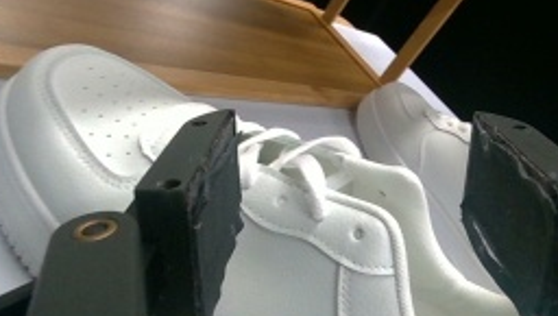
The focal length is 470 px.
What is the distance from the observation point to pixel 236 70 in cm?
42.0

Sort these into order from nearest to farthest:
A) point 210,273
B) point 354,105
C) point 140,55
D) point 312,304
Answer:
point 210,273 → point 312,304 → point 140,55 → point 354,105

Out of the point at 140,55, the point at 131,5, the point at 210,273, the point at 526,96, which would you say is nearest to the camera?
the point at 210,273

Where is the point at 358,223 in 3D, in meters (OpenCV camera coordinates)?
(0.028, 0.023, 0.164)

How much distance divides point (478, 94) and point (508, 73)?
0.104m

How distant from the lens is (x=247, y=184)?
0.584 ft

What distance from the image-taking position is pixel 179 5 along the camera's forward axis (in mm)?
457

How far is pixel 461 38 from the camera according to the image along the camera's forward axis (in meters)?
1.361

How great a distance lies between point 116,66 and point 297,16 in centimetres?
42.1

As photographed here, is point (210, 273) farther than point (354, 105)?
No

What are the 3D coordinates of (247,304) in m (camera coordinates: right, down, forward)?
(-0.011, 0.054, 0.176)

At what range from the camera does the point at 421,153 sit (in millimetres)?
387

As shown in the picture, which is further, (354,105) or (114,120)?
(354,105)

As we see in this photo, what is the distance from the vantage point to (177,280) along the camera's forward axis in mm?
82

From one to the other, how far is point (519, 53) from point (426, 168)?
106.0 centimetres

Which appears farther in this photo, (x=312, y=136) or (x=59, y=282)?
(x=312, y=136)

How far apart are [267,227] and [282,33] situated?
41.1cm

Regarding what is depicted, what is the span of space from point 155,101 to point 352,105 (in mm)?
299

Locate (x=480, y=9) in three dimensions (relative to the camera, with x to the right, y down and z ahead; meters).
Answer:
(0.585, -0.430, 1.315)

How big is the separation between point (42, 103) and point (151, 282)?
154 mm

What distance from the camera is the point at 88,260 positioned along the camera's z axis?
0.068 metres

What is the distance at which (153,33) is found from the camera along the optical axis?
39.3cm

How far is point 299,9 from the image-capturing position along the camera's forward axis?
0.645 meters
